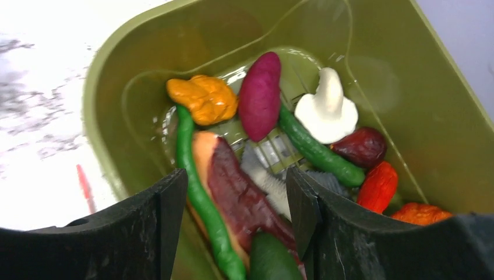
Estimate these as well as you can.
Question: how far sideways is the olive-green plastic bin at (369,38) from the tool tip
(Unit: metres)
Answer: 0.134 m to the right.

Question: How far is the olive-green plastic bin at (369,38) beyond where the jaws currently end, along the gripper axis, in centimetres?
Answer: 16.6 cm.

